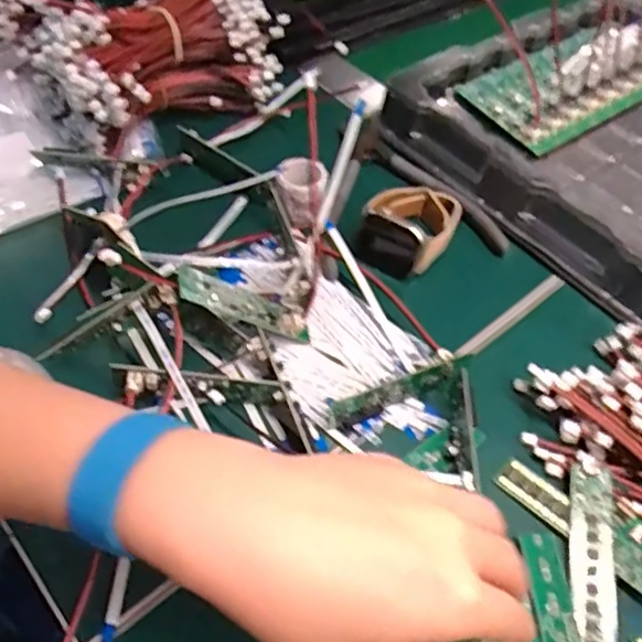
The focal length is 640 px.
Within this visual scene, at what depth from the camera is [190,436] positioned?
20.6 centimetres

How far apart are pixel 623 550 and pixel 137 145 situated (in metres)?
0.37

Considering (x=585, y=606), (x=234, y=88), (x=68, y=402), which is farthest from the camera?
(x=234, y=88)

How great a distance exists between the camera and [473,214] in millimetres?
410

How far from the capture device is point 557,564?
292 millimetres

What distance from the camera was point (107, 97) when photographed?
376 millimetres

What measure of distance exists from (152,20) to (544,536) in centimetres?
37.7

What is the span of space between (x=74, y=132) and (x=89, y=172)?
34 mm

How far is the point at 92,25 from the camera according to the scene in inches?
15.07

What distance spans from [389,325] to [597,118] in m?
0.26

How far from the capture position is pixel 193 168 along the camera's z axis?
0.43 m

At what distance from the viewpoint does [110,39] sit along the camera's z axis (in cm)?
38.8

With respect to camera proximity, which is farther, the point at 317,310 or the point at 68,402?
the point at 317,310

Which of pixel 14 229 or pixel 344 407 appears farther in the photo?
pixel 14 229

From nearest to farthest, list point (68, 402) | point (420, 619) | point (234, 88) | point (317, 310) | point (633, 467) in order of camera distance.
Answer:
point (420, 619)
point (68, 402)
point (633, 467)
point (317, 310)
point (234, 88)

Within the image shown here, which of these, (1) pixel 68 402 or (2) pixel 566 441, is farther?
(2) pixel 566 441

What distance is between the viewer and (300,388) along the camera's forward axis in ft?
1.12

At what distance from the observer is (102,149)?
41.8 cm

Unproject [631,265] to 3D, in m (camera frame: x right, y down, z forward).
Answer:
(0.176, -0.031, 0.372)

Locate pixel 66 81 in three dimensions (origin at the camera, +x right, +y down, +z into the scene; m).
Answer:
(-0.147, -0.139, 0.369)

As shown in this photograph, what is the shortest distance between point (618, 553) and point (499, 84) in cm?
35.7

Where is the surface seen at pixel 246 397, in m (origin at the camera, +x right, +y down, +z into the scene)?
(-0.038, 0.039, 0.325)

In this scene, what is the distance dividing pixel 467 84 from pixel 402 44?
0.07 meters
